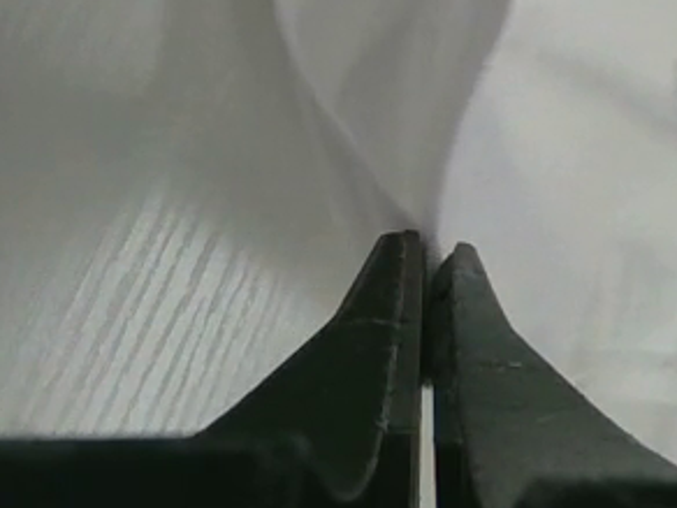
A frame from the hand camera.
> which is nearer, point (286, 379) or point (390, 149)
Point (286, 379).
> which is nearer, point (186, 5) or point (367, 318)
Point (367, 318).
